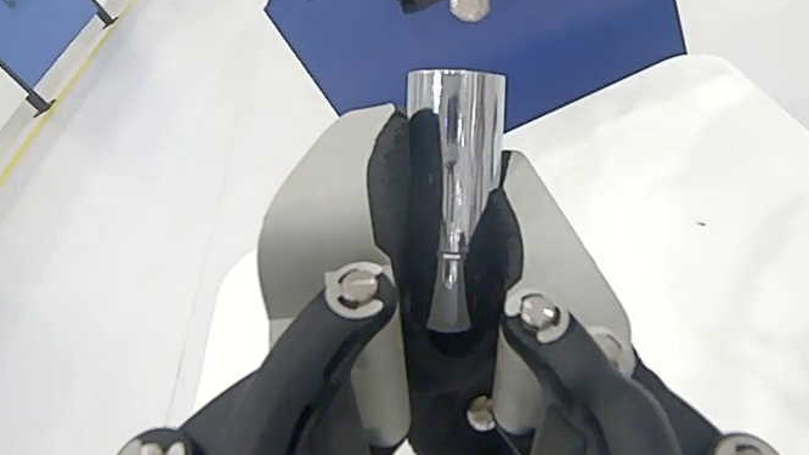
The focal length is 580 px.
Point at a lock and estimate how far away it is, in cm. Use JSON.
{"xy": [451, 178], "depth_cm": 10.8}
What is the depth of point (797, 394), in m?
0.340
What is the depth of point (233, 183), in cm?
211.0
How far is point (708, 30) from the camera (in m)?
1.644
